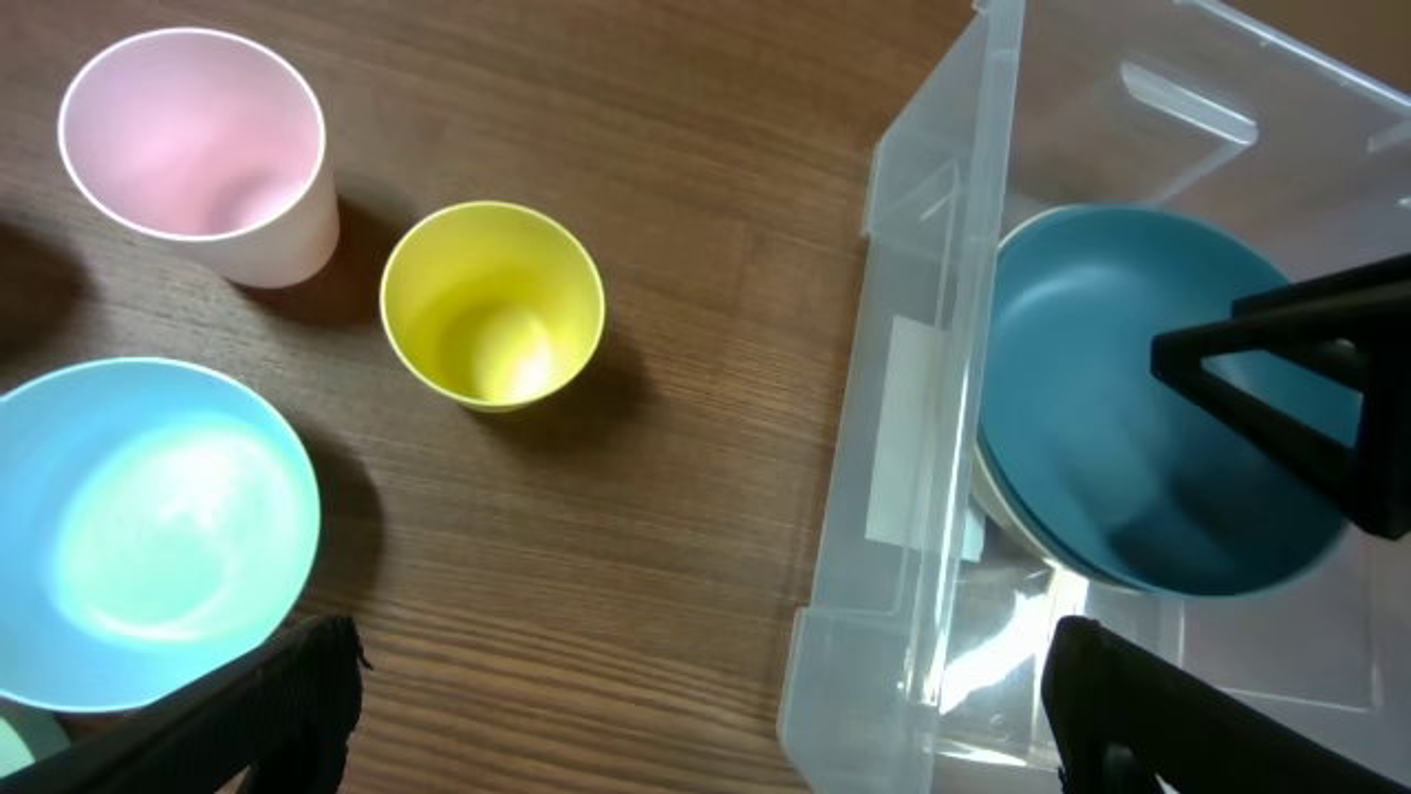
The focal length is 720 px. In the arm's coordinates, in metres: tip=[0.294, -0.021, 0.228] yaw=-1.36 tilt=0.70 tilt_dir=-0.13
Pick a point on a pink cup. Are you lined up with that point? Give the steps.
Pink cup: at (197, 151)
Spot straight below the gripper: (557, 573)
Offset right in the image ~ -0.154 m
Offset up in the image ~ 0.165 m
Image right, in the arm's axes = (cos(yaw), sin(yaw)) = (cos(-1.36), sin(-1.36)) = (0.209, -0.978)
Image up, in the arm's axes = (-sin(yaw), cos(yaw)) = (0.978, 0.209)
Move = offset right * image right + offset up * image up = -0.154 * (0.209, -0.978) + 0.165 * (0.978, 0.209) = (0.129, 0.185) m
Goal = tip + move = (0.294, -0.021) + (0.129, 0.185) = (0.423, 0.164) m
Length of the move = sqrt(0.129**2 + 0.185**2) = 0.226 m
Lined up (within 0.02 m)? 0.226 >= 0.02, so no
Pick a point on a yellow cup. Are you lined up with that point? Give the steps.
Yellow cup: at (492, 305)
Spot straight below the gripper: (557, 573)
Offset right in the image ~ -0.036 m
Offset up in the image ~ 0.119 m
Image right, in the arm's axes = (cos(yaw), sin(yaw)) = (cos(-1.36), sin(-1.36)) = (0.209, -0.978)
Image up, in the arm's axes = (-sin(yaw), cos(yaw)) = (0.978, 0.209)
Move = offset right * image right + offset up * image up = -0.036 * (0.209, -0.978) + 0.119 * (0.978, 0.209) = (0.109, 0.060) m
Goal = tip + move = (0.294, -0.021) + (0.109, 0.060) = (0.403, 0.039) m
Length of the move = sqrt(0.109**2 + 0.060**2) = 0.124 m
Lined up (within 0.02 m)? 0.124 >= 0.02, so no
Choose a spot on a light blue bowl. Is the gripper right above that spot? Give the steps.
Light blue bowl: at (142, 530)
Spot straight below the gripper: (557, 573)
Offset right in the image ~ -0.162 m
Offset up in the image ~ 0.016 m
Image right, in the arm's axes = (cos(yaw), sin(yaw)) = (cos(-1.36), sin(-1.36)) = (0.209, -0.978)
Image up, in the arm's axes = (-sin(yaw), cos(yaw)) = (0.978, 0.209)
Move = offset right * image right + offset up * image up = -0.162 * (0.209, -0.978) + 0.016 * (0.978, 0.209) = (-0.018, 0.162) m
Goal = tip + move = (0.294, -0.021) + (-0.018, 0.162) = (0.276, 0.141) m
Length of the move = sqrt((-0.018)**2 + 0.162**2) = 0.163 m
Lined up (within 0.02 m)? 0.163 >= 0.02, so no
